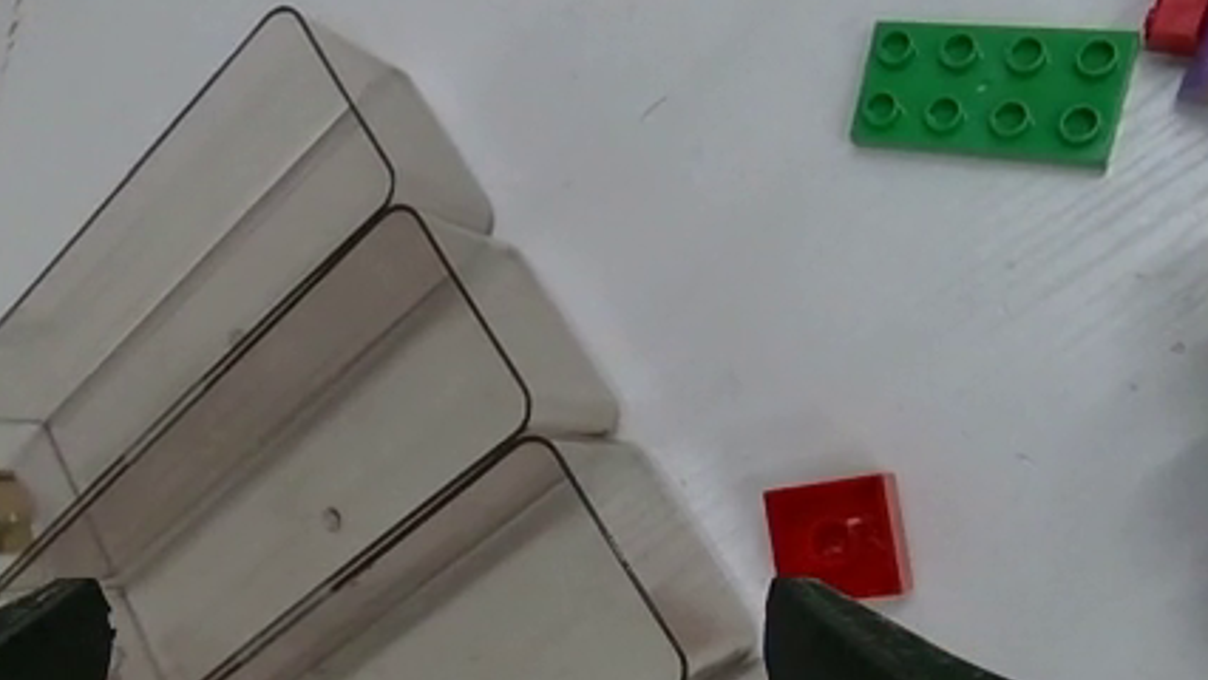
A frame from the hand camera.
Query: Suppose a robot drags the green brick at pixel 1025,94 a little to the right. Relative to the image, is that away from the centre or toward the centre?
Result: away from the centre
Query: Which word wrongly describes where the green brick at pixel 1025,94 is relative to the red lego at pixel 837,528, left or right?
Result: left
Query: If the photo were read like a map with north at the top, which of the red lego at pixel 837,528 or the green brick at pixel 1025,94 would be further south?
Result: the red lego
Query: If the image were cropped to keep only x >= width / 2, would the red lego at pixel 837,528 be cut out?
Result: no
